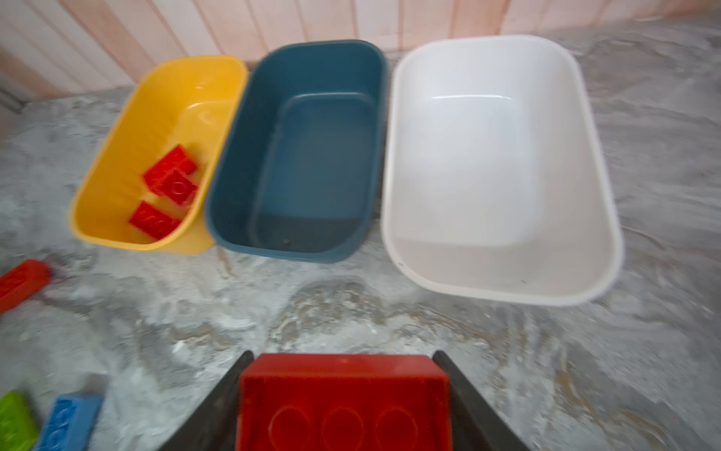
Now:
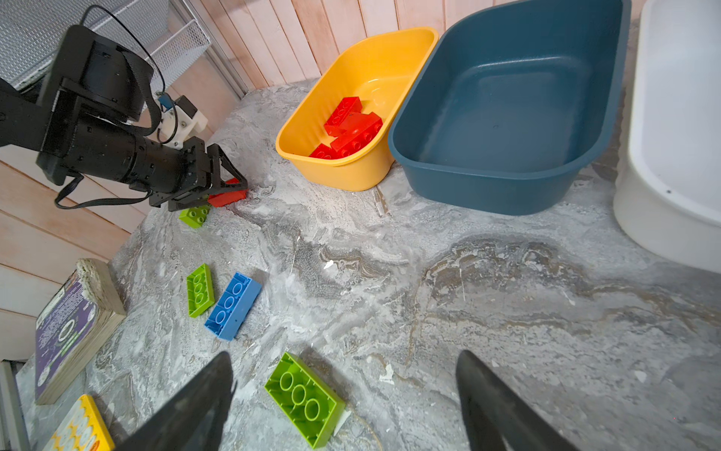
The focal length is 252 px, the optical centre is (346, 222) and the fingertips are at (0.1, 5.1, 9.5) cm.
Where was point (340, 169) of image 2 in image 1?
[159, 246]
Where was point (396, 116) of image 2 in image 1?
[212, 181]
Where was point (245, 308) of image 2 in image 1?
[82, 434]
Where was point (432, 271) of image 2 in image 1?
[276, 328]
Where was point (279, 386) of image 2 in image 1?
out of view
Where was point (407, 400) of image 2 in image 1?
out of view
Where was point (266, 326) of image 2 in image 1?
[117, 441]
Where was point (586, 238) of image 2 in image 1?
[380, 272]
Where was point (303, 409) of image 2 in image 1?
out of view
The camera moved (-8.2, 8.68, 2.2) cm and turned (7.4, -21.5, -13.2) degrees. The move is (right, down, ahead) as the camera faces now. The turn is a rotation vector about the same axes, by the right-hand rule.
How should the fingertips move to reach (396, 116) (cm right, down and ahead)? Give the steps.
Same point in image 1: (212, 181)
Lens distortion: small
Corrected for the turn = (212, 181) rotated by (-7.4, 21.5, 13.2) degrees = (325, 201)
Parallax in y = 201 - 116 = 85 px
Pixels from centre = 201 - 222 = -21 px
Depth = (focal length · move down - pixels from centre · move ahead) / parallax = (252 · 8.68 - (-21) · 2.2) / 85 = (2187.36 - (-46.2)) / 85 = 2233.56 / 85 = 26.3 cm
Right of the camera ≈ 5.3 cm
Down from the camera ≈ -10.4 cm
Offset = (right, down, depth) - fingertips = (5.3, -10.4, 26.3) - (0.1, 5.1, 9.5) = (5.2, -15.5, 16.8) cm
If I closed now, would that point be between the fingertips? no
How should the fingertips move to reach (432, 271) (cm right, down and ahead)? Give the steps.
Same point in image 1: (276, 328)
Lens distortion: small
Corrected for the turn = (276, 328) rotated by (-7.4, 21.5, 13.2) degrees = (344, 354)
Parallax in x = 344 - 432 = -88 px
Pixels from centre = 344 - 346 = -2 px
Depth = (focal length · move right - pixels from centre · move ahead) / parallax = (252 · (-8.2) - (-2) · 2.2) / (-88) = (-2066.4 - (-4.4)) / (-88) = -2062 / (-88) = 23.4 cm
Right of the camera ≈ 8.1 cm
Down from the camera ≈ 4.2 cm
Offset = (right, down, depth) - fingertips = (8.1, 4.2, 23.4) - (0.1, 5.1, 9.5) = (8.0, -0.9, 13.9) cm
If I closed now, would that point be between the fingertips? no
